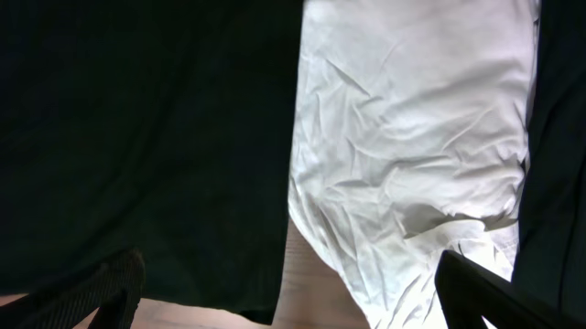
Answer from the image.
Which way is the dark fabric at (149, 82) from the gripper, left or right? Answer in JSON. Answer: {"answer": "left"}
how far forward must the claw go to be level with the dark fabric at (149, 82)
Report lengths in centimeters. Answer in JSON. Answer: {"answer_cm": 21.4}
